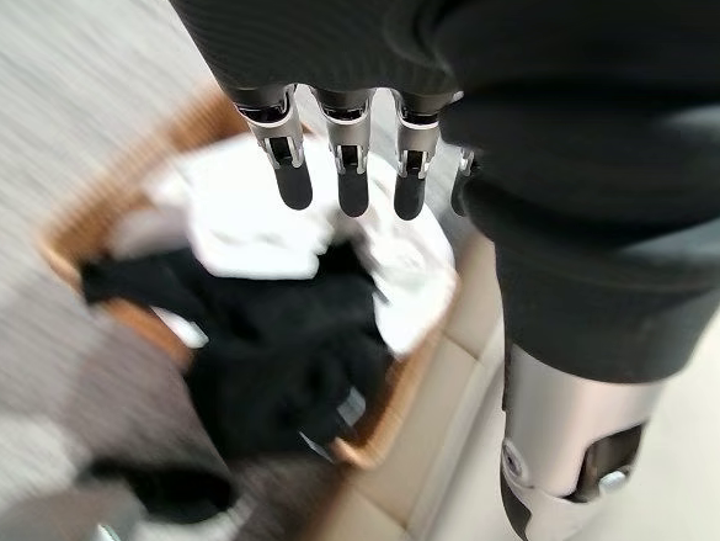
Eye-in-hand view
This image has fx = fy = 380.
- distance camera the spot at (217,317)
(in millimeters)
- I'd say 336 mm.
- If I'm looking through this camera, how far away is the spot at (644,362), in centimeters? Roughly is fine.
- 6 cm.
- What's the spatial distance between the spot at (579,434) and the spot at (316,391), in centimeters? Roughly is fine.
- Roughly 29 cm.
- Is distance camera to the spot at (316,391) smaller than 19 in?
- yes
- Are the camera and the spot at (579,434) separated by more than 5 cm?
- yes
